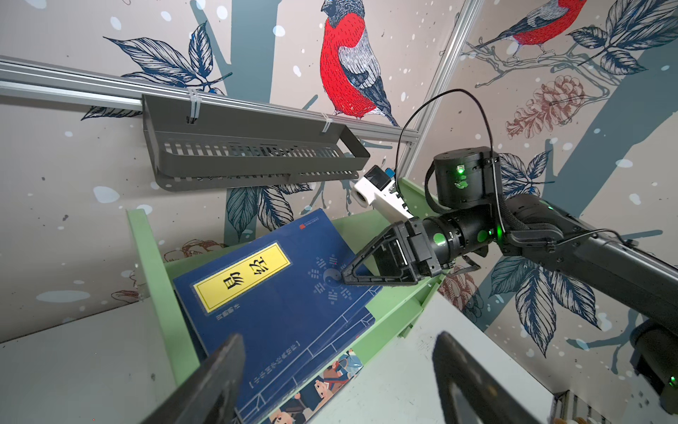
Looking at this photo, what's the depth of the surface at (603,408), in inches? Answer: Looks like 24.1 inches.
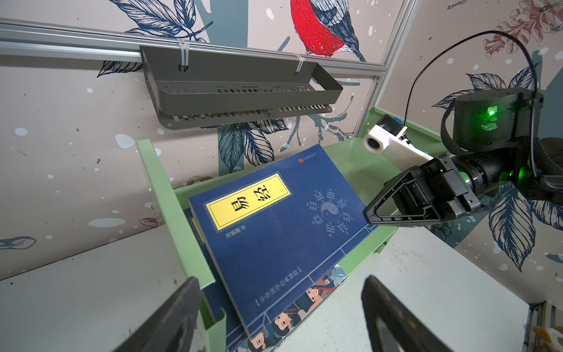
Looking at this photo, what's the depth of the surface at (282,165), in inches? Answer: Looks like 10.3 inches.
